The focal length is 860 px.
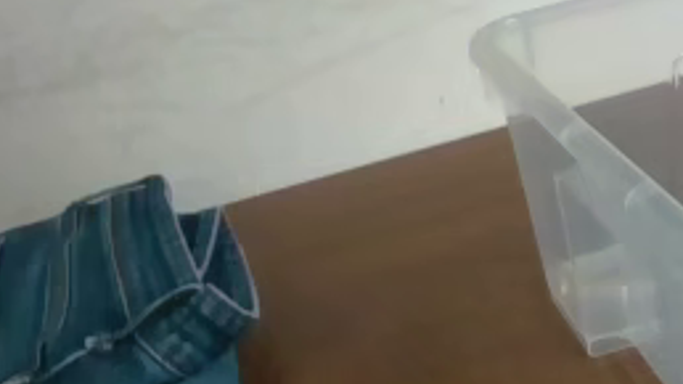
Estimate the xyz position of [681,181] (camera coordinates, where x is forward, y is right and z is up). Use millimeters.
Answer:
(430, 172, 5)

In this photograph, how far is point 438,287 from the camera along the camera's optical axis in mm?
464

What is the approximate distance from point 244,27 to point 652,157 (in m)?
0.29

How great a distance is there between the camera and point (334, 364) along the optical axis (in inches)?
16.75

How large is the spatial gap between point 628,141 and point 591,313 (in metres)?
0.09

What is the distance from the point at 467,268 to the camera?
0.47 meters

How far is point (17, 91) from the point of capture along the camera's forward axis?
58.6 centimetres

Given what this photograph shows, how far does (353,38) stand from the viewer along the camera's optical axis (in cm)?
60.4

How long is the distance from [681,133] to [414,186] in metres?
0.21

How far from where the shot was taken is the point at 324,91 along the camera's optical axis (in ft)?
2.02

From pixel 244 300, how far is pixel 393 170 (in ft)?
0.78

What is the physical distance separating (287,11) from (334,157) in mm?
110

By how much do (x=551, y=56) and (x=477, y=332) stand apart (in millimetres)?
136

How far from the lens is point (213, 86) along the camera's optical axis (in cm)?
60.2

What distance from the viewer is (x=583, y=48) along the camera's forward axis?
0.39 m

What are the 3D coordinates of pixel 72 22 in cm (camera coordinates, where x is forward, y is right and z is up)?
(57.3, -17.4, 10.9)

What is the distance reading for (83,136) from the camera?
602mm

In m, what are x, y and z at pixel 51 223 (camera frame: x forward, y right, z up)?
(0.535, -0.178, -0.020)
